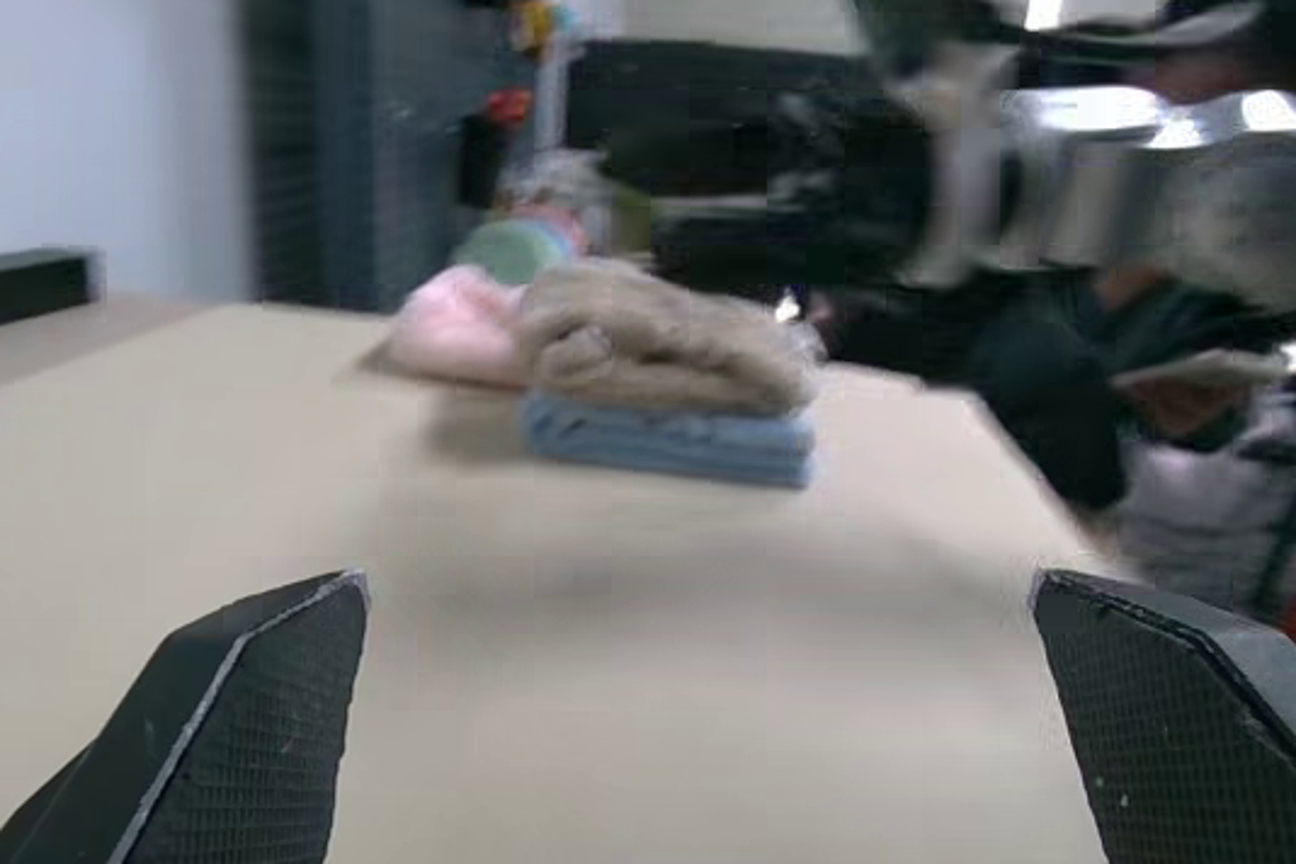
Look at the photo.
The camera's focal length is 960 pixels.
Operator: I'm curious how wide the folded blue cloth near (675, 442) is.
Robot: 3.2 cm
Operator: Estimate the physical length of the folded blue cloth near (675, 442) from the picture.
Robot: 14.6 cm
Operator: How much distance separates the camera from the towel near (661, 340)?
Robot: 47.2 cm
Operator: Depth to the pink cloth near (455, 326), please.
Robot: 61.5 cm
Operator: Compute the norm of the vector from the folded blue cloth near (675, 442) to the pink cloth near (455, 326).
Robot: 20.4 cm
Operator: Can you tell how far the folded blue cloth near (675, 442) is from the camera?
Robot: 48.7 cm
